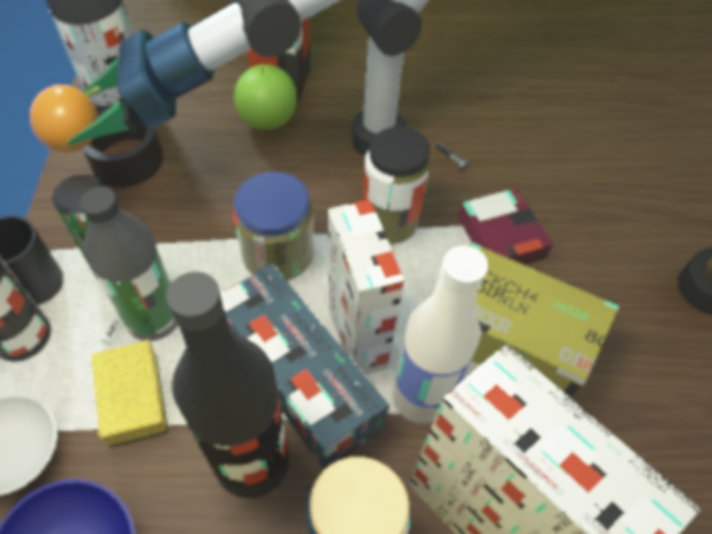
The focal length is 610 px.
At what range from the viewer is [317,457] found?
57.5cm

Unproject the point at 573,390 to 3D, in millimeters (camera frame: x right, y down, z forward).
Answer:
(206, 122, 604)

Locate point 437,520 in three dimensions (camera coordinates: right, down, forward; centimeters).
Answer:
(7.5, 23.7, 55.8)

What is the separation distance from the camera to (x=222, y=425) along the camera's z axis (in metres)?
0.408

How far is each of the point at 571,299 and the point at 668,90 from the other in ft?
1.452

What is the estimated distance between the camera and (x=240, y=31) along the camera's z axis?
0.579 metres

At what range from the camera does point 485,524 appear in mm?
480

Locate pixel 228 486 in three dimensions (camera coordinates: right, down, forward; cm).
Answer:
(-11.8, 20.3, 53.8)

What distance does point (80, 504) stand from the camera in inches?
21.09

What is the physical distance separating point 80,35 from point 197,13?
0.307m

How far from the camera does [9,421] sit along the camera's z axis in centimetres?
58.6

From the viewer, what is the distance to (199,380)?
38.8 centimetres

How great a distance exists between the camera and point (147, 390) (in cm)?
58.5

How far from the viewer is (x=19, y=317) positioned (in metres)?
0.592
